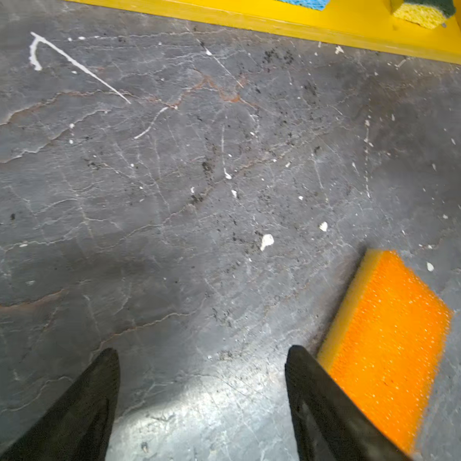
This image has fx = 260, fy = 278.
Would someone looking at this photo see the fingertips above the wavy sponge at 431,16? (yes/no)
No
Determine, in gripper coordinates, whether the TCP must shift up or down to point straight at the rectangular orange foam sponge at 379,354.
down
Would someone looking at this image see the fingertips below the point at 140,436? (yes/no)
No
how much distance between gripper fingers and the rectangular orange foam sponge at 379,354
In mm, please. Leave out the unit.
137
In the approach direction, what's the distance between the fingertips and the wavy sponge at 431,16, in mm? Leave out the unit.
265
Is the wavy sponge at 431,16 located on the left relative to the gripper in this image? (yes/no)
No
